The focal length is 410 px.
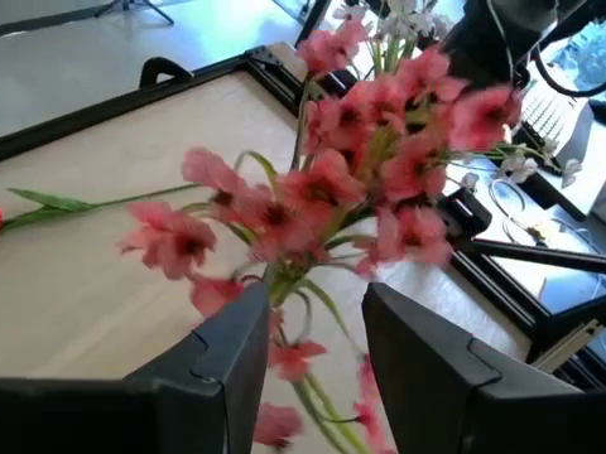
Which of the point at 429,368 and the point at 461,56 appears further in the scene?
the point at 461,56

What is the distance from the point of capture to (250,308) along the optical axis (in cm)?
8.9

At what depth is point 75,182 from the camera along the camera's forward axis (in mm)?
500

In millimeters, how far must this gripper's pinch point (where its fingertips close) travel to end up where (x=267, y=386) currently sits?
390

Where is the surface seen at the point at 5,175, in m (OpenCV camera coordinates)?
(-0.360, -0.062, 0.463)

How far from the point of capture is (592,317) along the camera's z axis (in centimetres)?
64.6

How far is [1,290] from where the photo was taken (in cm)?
39.3

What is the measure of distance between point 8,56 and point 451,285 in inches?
72.35

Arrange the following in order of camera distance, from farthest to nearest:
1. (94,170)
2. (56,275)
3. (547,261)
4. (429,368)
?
(547,261)
(94,170)
(56,275)
(429,368)

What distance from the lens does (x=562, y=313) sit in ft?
2.258

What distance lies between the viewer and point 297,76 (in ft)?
2.734

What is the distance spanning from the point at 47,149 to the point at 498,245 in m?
0.695

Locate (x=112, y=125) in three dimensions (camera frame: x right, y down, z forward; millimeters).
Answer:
(-279, -149, 577)

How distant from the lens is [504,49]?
0.318m

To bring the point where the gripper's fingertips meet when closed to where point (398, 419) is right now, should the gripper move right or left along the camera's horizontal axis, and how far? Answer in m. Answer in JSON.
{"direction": "right", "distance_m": 0.019}

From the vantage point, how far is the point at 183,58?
201.4 centimetres

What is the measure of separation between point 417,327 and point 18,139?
573mm

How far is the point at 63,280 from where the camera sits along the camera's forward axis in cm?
42.6

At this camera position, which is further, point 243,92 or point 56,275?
point 243,92

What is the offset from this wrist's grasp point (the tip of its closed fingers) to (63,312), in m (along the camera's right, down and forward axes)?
(-0.253, 0.070, 0.299)

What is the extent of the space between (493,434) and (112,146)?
597 millimetres

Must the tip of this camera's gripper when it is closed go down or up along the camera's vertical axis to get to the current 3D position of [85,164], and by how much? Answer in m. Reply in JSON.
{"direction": "up", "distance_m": 0.104}

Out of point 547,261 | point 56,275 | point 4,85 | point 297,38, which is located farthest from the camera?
point 297,38

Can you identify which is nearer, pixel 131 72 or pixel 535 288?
pixel 535 288

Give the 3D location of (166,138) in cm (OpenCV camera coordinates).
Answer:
(-20.9, -13.6, 60.8)

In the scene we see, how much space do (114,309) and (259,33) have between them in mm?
2357

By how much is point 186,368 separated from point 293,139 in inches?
27.66
